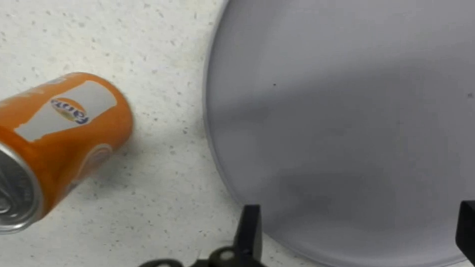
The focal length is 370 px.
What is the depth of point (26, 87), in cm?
24.8
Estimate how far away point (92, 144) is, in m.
0.20
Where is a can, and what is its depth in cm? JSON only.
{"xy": [43, 136], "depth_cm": 17.2}
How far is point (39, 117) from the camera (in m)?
0.18
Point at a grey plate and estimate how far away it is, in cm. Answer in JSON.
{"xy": [395, 108], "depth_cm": 24.7}
